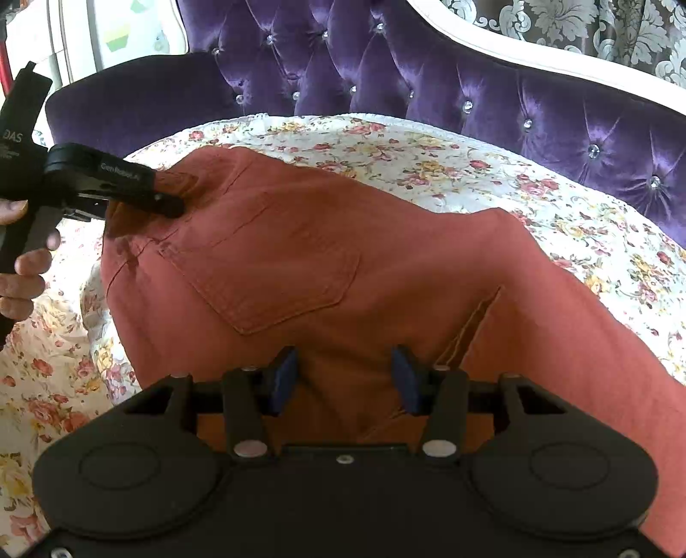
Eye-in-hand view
**Question:** Could you estimate how far the purple tufted headboard seen at (429, 73) is from the camera? (Unit: cm)
**Answer:** 39.7 cm

**Question:** What distance separates the spot at pixel (145, 65) from the spot at pixel (461, 392)? (Unit: cm)
**Answer:** 65.0 cm

**Question:** what depth is the spot at pixel (461, 392) at
(Unit: cm)
**Answer:** 7.6 cm

**Question:** Of the spot at pixel (220, 48) and the floral sheet seen at (429, 159), which is a longer way from the camera?
**Answer:** The spot at pixel (220, 48)

**Question:** Along the viewing direction, how far away is the spot at pixel (145, 65)? (Unit: cm)
**Answer:** 38.4 cm

**Question:** depth from camera for the spot at pixel (123, 362)
(Unit: cm)
**Answer:** 15.4 cm

